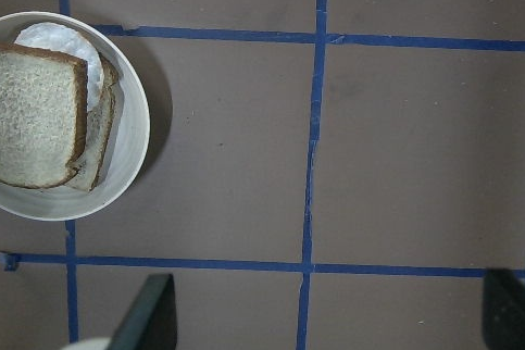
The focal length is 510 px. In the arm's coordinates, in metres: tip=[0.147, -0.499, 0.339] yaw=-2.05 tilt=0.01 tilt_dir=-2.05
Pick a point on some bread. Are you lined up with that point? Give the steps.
Bread: pixel (28, 89)
Spot straight below the gripper: (298, 120)
Gap right in the picture ≈ -0.239 m
Gap up in the picture ≈ 0.041 m
Picture right, in the arm's axes = (cos(yaw), sin(yaw)) = (cos(-2.05), sin(-2.05)) = (-0.461, -0.887)
Picture up, in the arm's axes = (-sin(yaw), cos(yaw)) = (0.887, -0.461)
Move = gap right × picture right + gap up × picture up = -0.239 × (-0.461, -0.887) + 0.041 × (0.887, -0.461) = (0.147, 0.193) m
Target = tip + move = (0.147, -0.499) + (0.147, 0.193) = (0.294, -0.306) m
Length of the move = √(0.147² + 0.193²) = 0.243 m
Lined up (within 0.02 m)? 0.243 ≥ 0.02, so no
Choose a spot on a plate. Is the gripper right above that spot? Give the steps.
Plate: pixel (58, 203)
Spot straight below the gripper: (298, 120)
Gap right in the picture ≈ -0.242 m
Gap up in the picture ≈ -0.078 m
Picture right, in the arm's axes = (cos(yaw), sin(yaw)) = (cos(-2.05), sin(-2.05)) = (-0.461, -0.887)
Picture up, in the arm's axes = (-sin(yaw), cos(yaw)) = (0.887, -0.461)
Move = gap right × picture right + gap up × picture up = -0.242 × (-0.461, -0.887) + (-0.078) × (0.887, -0.461) = (0.042, 0.251) m
Target = tip + move = (0.147, -0.499) + (0.042, 0.251) = (0.189, -0.248) m
Length of the move = √(0.042² + 0.251²) = 0.254 m
Lined up (within 0.02 m)? 0.254 ≥ 0.02, so no
